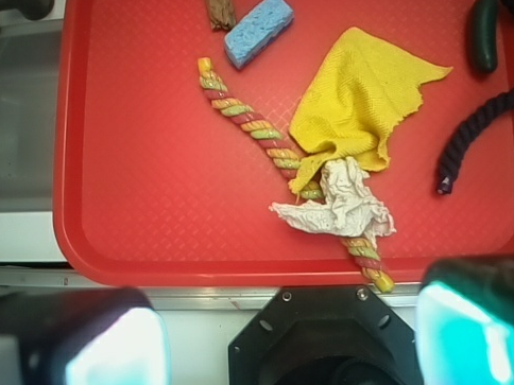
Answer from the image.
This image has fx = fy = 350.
Camera-to-yellow cloth range? Report lengths in inches.
=> 10.8 inches
Quick question, how long is the blue sponge? Report lengths in inches.
=> 2.6 inches
How far does the blue sponge lie from the point of view of this shot? Report lengths in inches.
=> 11.1 inches
To pick up the blue sponge, how wide is it across? Report lengths in inches.
=> 1.1 inches
